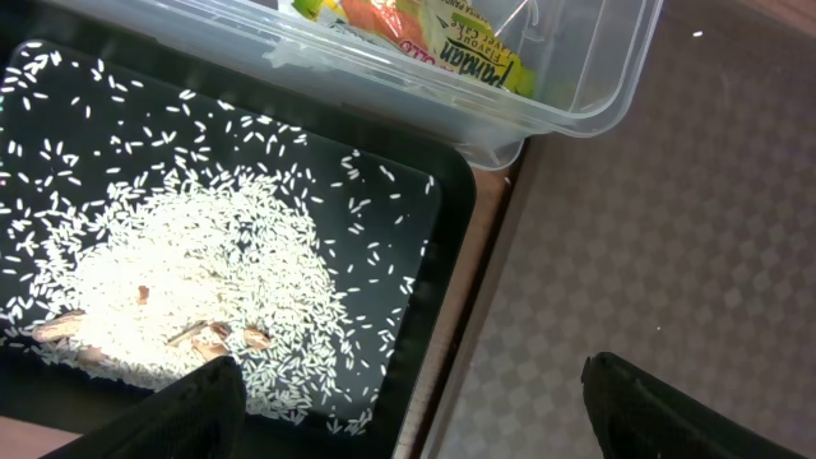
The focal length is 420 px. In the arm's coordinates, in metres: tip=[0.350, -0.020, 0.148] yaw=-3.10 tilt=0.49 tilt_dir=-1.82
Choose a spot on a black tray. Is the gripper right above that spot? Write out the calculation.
Black tray: pixel (52, 397)
Spot straight below the gripper: (370, 290)
Gap right in the image ≈ -0.168 m
Gap up in the image ≈ -0.054 m
Image right, in the arm's axes = (cos(yaw), sin(yaw)) = (cos(-3.10), sin(-3.10)) = (-0.999, -0.042)
Image up, in the arm's axes = (-sin(yaw), cos(yaw)) = (0.042, -0.999)
Move = gap right × image right + gap up × image up = -0.168 × (-0.999, -0.042) + (-0.054) × (0.042, -0.999) = (0.166, 0.061) m
New position = tip + move = (0.350, -0.020) + (0.166, 0.061) = (0.516, 0.041) m
Length of the move = √(0.166² + 0.061²) = 0.177 m
Lined up (within 0.02 m)? 0.177 ≥ 0.02, so no
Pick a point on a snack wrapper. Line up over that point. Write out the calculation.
Snack wrapper: pixel (440, 32)
Spot straight below the gripper: (370, 290)
Gap right in the image ≈ 0.034 m
Gap up in the image ≈ 0.143 m
Image right, in the arm's axes = (cos(yaw), sin(yaw)) = (cos(-3.10), sin(-3.10)) = (-0.999, -0.042)
Image up, in the arm's axes = (-sin(yaw), cos(yaw)) = (0.042, -0.999)
Move = gap right × image right + gap up × image up = 0.034 × (-0.999, -0.042) + 0.143 × (0.042, -0.999) = (-0.028, -0.144) m
New position = tip + move = (0.350, -0.020) + (-0.028, -0.144) = (0.322, -0.164) m
Length of the move = √((-0.028)² + (-0.144)²) = 0.147 m
Lined up already (within 0.02 m)? 0.147 ≥ 0.02, so no
